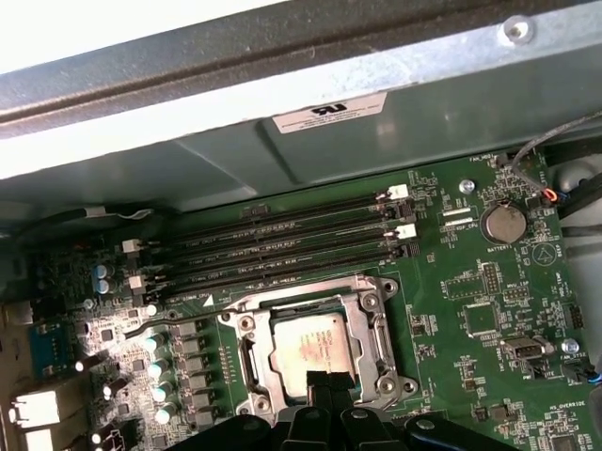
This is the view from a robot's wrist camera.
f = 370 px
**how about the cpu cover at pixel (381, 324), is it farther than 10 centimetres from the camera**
yes

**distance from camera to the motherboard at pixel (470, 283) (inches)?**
Looks like 8.0 inches.

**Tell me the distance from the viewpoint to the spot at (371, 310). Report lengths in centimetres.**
Looks like 20.1 centimetres.

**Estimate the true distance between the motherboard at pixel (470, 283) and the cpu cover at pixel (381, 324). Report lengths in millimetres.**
Around 54 millimetres, point to point.

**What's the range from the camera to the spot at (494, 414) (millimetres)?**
Maybe 199 millimetres.

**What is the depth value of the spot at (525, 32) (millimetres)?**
It's about 60 millimetres away.

